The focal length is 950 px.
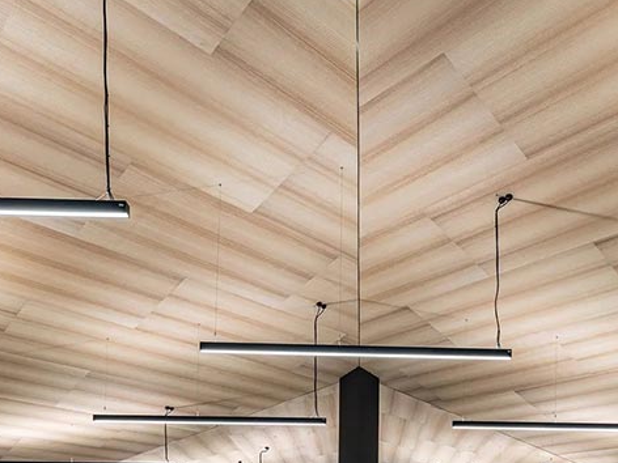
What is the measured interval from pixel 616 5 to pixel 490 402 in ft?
31.5

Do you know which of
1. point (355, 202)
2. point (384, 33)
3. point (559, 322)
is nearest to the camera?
point (384, 33)

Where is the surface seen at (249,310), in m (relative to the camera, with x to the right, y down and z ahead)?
(-0.72, 0.98, 11.69)

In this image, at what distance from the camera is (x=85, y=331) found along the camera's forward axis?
11731mm

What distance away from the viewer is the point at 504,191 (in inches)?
339

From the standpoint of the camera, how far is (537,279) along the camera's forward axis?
403 inches

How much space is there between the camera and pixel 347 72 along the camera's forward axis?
23.7 feet

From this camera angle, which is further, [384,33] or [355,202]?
[355,202]

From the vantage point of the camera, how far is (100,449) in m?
16.9

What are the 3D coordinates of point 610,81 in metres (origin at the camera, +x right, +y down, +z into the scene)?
(2.17, -1.07, 6.87)

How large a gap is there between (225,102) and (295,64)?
27.3 inches

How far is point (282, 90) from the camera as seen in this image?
736 centimetres

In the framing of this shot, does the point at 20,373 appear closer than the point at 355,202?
No

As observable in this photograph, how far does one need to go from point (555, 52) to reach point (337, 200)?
121 inches

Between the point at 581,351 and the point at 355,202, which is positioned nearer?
the point at 355,202

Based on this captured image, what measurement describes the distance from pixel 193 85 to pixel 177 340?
578 centimetres

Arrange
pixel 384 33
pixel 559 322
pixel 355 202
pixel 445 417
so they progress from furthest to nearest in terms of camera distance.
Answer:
1. pixel 445 417
2. pixel 559 322
3. pixel 355 202
4. pixel 384 33

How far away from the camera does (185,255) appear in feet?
32.9

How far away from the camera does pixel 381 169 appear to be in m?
8.55

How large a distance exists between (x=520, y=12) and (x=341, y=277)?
5.21 metres

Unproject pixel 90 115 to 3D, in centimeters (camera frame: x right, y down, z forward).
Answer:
(-164, -86, 747)

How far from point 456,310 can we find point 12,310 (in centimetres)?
512

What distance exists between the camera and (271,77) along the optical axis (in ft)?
23.6
